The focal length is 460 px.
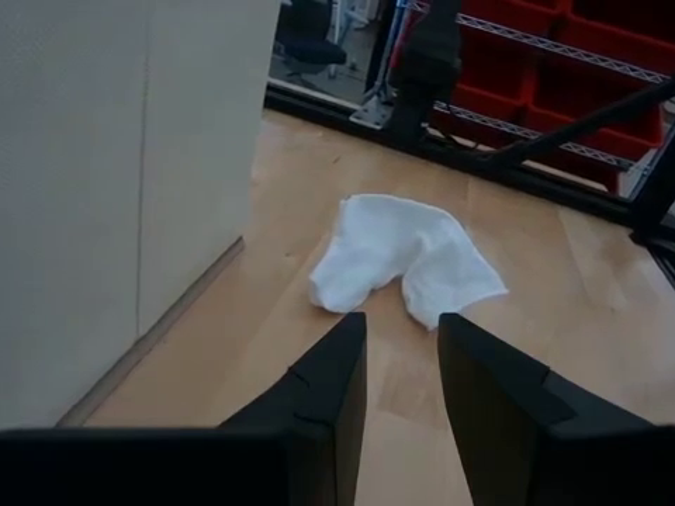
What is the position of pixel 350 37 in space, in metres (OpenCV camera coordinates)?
(0.104, -1.628, 3.439)

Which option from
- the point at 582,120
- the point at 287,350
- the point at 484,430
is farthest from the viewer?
the point at 582,120

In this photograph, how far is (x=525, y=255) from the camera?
488mm

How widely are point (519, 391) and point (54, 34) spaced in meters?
0.164

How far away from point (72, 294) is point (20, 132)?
0.249ft

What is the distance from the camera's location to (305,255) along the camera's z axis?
39.1cm

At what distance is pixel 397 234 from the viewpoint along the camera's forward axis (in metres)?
0.376

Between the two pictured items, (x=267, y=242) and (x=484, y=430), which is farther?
(x=267, y=242)

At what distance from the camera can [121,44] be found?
172mm

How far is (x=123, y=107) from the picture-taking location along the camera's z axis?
0.605 ft

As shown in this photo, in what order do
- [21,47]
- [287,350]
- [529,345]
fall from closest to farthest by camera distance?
[21,47] < [287,350] < [529,345]

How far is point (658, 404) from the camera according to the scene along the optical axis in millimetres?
327

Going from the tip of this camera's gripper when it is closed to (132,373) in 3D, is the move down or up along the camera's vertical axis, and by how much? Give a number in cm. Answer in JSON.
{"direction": "down", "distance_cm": 4.6}

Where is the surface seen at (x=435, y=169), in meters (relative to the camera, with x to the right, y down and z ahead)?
(0.143, -0.122, 0.657)

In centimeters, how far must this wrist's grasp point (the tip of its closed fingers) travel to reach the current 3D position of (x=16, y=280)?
14.1

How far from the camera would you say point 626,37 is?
1.495 m

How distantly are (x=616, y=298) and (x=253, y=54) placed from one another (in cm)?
41.5

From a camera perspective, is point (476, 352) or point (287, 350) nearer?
point (476, 352)

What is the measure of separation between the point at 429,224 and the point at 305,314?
129 millimetres

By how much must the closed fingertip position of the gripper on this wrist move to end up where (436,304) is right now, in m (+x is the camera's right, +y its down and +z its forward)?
(0.061, 0.020, 0.242)

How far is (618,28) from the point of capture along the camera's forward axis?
1505 millimetres

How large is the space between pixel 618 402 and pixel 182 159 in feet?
1.099

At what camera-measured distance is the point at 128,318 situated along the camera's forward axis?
0.246 meters

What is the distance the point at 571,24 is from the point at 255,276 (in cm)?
169.4

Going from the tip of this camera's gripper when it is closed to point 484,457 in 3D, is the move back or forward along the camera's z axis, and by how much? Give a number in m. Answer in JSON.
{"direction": "back", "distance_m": 0.032}

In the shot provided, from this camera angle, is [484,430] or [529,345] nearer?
[484,430]

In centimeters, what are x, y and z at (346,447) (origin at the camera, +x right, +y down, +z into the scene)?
(0.1, 3.0, 7.1)
